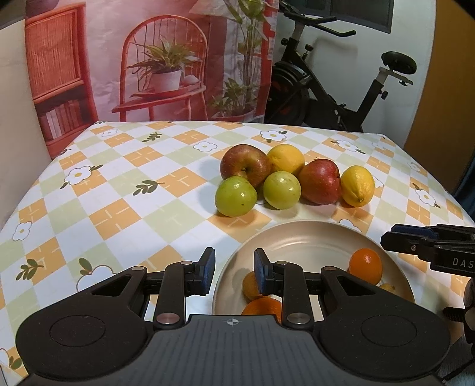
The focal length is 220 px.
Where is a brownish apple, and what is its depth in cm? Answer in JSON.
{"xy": [245, 164], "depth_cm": 27.4}
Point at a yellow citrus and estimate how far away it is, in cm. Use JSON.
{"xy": [286, 158], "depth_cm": 29.4}
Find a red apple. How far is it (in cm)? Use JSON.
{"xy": [320, 181], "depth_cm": 26.0}
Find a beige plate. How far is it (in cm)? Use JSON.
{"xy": [296, 228], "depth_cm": 22.7}
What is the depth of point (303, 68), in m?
1.136
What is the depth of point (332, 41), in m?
1.110
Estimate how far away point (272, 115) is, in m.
1.437
